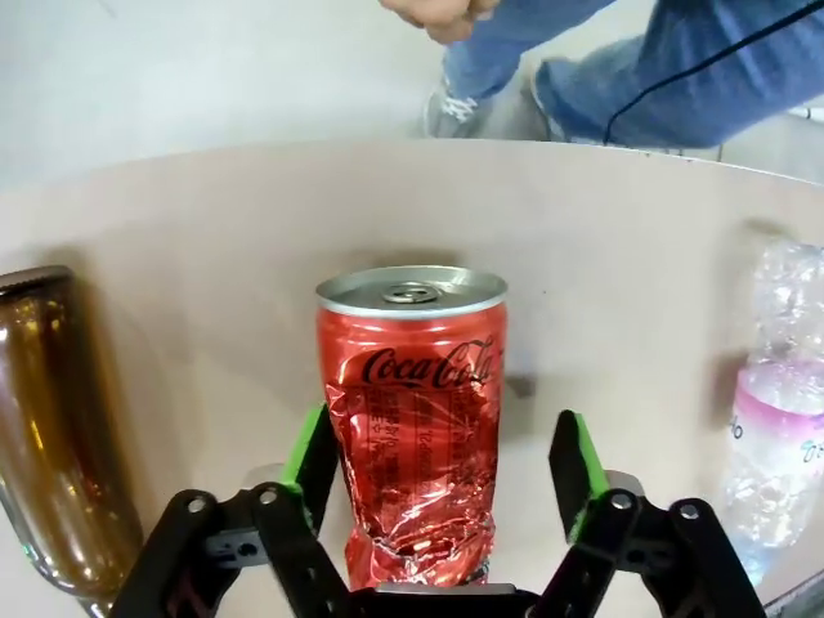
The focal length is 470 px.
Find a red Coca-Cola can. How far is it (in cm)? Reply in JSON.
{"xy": [410, 335], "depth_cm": 10.5}
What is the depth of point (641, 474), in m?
0.178
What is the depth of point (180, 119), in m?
0.813
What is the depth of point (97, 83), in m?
0.765
